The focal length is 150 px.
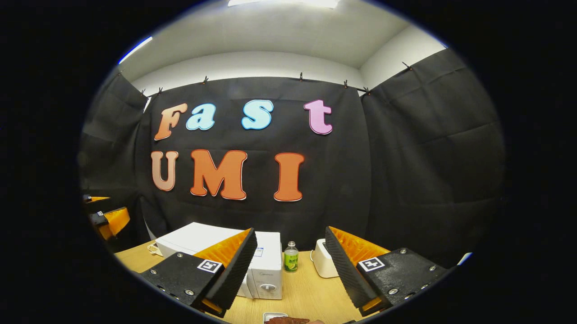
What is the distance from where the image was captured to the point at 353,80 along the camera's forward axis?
152.2 cm

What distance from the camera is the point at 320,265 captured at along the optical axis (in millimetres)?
448

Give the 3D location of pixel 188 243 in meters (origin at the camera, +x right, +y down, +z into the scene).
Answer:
(-0.331, 0.293, 0.313)

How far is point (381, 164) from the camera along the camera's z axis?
0.768 metres

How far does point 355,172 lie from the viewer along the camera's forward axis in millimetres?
811

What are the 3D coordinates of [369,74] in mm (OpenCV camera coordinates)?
(1118, -1427, 1385)

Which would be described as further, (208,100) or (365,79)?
(365,79)

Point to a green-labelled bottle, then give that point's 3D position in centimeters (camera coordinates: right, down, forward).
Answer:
[290,259], at (0.6, 44.4, 47.7)

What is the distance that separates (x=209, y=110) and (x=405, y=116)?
4.016 feet

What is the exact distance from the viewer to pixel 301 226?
2.418ft

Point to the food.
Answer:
(286, 320)

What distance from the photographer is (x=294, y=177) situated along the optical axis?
0.770 m

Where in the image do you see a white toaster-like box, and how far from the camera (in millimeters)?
[322, 265], 436 millimeters

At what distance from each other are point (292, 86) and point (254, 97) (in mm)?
283

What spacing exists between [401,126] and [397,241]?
761 mm

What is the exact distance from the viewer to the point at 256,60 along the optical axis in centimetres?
132.5

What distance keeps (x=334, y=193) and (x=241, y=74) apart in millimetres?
1634

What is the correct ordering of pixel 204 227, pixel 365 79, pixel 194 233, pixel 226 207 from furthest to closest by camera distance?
pixel 365 79 > pixel 226 207 > pixel 204 227 > pixel 194 233

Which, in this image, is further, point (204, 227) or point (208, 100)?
point (208, 100)

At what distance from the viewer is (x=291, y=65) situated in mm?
1409
